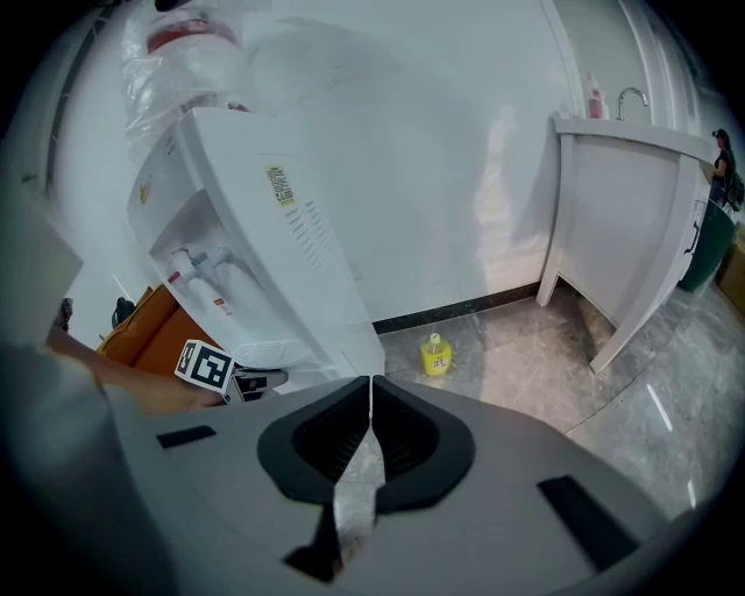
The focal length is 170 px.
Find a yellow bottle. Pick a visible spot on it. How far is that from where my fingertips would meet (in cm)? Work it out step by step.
Where the fingertips would meet: at (362, 376), depth ≈ 10.7 cm
Yellow bottle: at (435, 356), depth ≈ 52.1 cm
Forward = object depth - fingertip depth = 52.1 - 10.7 = 41.4 cm
Right of the fingertips ≈ 20.3 cm
Down from the fingertips ≈ 14.4 cm
Distance = √(forward² + right² + down²) = √(41.4² + 20.3² + 14.4²) = 48.3 cm
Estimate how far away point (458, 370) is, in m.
0.59
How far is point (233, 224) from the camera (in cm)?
15.4
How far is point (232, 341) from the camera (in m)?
0.34
